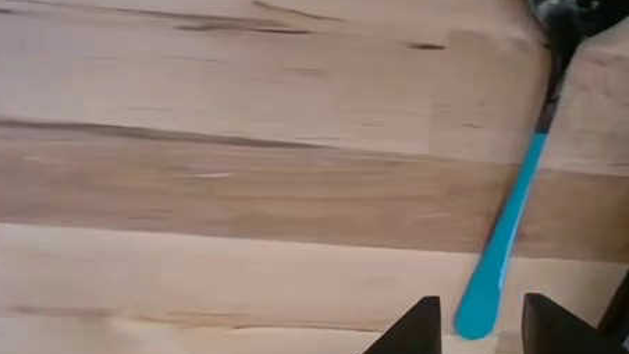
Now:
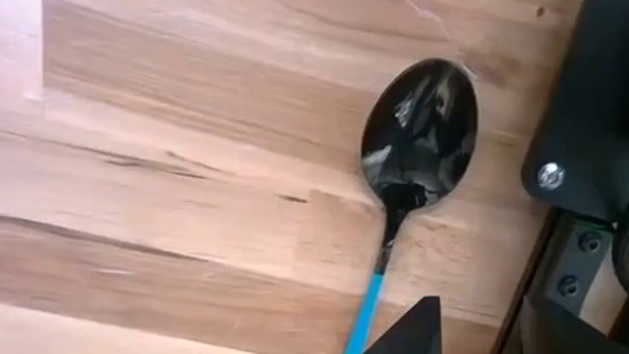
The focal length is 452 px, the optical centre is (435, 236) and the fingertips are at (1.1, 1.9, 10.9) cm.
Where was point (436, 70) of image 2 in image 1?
out of view
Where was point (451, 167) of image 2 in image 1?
out of view
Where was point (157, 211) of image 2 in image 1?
[252, 88]
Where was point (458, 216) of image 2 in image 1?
out of view
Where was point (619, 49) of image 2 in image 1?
out of view
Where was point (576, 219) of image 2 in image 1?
out of view
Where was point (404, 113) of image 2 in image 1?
out of view
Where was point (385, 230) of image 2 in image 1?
[549, 76]
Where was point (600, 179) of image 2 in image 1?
out of view
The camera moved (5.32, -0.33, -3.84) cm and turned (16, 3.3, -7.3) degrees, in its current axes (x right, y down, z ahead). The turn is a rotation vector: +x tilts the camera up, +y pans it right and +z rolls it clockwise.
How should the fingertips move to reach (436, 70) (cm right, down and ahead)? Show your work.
Same point in image 1: out of view, so can't triangulate
Estimated depth: about 15.5 cm
Right of the camera = (x - centre x) * depth / focal length = (436 - 435) * 15.5 / 452 = 0.0 cm
Down from the camera = (y - centre y) * depth / focal length = (70 - 236) * 15.5 / 452 = -5.7 cm
From the fingertips = (right, down, depth) - fingertips = (0.0, -5.7, 15.5) - (1.1, 1.9, 10.9) = (-1.1, -7.6, 4.6) cm
Would the fingertips close on that exact spot? no
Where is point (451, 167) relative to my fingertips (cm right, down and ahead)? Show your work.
Same point in image 1: out of view, so can't triangulate
Estimated depth: about 17.6 cm
Right of the camera = (x - centre x) * depth / focal length = (451 - 435) * 17.6 / 452 = 0.6 cm
Down from the camera = (y - centre y) * depth / focal length = (167 - 236) * 17.6 / 452 = -2.7 cm
From the fingertips = (right, down, depth) - fingertips = (0.6, -2.7, 17.6) - (1.1, 1.9, 10.9) = (-0.5, -4.6, 6.7) cm
Would the fingertips close on that exact spot? no
